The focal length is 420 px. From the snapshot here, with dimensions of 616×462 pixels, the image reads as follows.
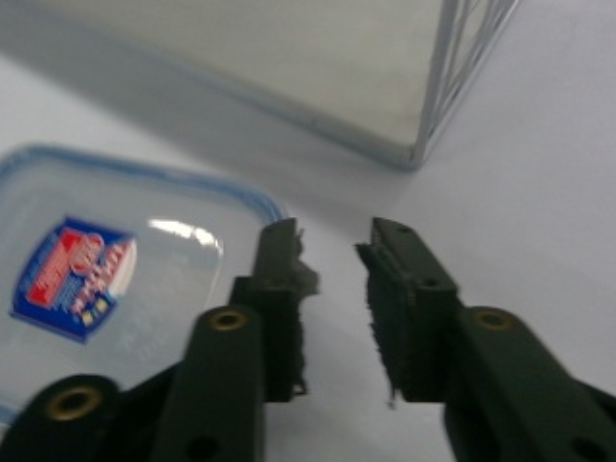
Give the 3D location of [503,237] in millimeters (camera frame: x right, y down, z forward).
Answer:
(80, 3, 173)

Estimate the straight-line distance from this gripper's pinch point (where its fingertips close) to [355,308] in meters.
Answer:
0.062

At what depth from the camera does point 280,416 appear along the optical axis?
156 mm

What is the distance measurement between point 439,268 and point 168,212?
92mm

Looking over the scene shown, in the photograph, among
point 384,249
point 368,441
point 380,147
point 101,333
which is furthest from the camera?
point 380,147

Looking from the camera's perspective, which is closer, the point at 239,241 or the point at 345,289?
the point at 239,241

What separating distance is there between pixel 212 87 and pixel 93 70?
7.8 centimetres

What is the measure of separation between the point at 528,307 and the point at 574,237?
3.6cm

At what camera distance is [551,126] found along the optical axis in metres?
0.190

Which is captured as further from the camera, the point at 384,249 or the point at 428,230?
the point at 428,230

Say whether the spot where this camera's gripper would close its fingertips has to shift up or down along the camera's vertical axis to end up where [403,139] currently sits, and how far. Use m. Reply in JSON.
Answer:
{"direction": "up", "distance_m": 0.048}

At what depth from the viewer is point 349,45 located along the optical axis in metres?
0.206

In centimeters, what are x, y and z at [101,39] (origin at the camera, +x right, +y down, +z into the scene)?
(-12.5, -11.6, 24.9)

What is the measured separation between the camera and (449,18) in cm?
11.5

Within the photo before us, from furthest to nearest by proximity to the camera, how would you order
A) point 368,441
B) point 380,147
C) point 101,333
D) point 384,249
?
point 380,147 → point 368,441 → point 101,333 → point 384,249

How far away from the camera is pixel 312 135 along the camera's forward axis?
0.665 ft

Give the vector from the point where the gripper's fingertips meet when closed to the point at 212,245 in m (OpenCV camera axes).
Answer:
(-0.037, -0.004, 0.020)

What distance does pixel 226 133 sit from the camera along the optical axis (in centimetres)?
21.0

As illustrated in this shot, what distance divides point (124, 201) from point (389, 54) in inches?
5.47

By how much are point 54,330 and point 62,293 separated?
0.011 meters

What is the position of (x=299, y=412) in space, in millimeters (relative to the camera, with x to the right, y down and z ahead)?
(-3, 68, 156)

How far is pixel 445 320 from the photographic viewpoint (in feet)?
0.256

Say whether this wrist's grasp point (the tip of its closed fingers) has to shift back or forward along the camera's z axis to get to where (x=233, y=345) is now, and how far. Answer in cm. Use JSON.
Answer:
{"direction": "back", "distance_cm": 4.6}

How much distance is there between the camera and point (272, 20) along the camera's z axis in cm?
22.0

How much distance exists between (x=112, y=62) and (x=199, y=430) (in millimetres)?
247

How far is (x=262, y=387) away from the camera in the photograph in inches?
2.42

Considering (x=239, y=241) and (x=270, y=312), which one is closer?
(x=270, y=312)
